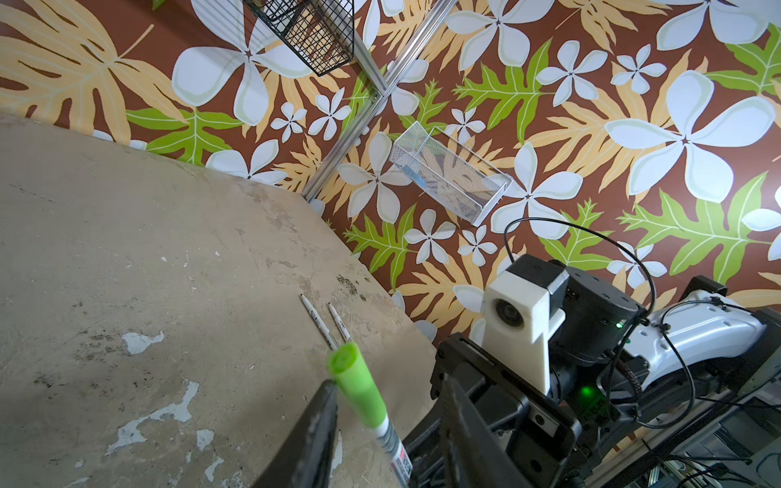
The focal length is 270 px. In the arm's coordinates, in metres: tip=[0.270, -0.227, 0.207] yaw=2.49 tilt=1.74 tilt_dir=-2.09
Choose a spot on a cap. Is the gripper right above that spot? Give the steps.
Cap: at (357, 382)
Spot straight below the gripper: (373, 414)
Offset right in the picture ≈ -0.011 m
Offset up in the picture ≈ 0.000 m
Picture right, in the arm's axes = (cos(yaw), sin(yaw)) = (cos(2.49), sin(2.49)) = (-0.795, 0.606)
Picture up, in the arm's axes = (-sin(yaw), cos(yaw)) = (-0.606, -0.795)
Move = offset right × picture right + offset up × picture up = -0.011 × (-0.795, 0.606) + 0.000 × (-0.606, -0.795) = (0.009, -0.007) m
Goal = tip + move = (0.270, -0.227) + (0.009, -0.007) = (0.279, -0.234) m
Length of the move = √(0.009² + (-0.007)²) = 0.011 m
Lined up (within 0.02 m)? 0.011 < 0.02, so yes
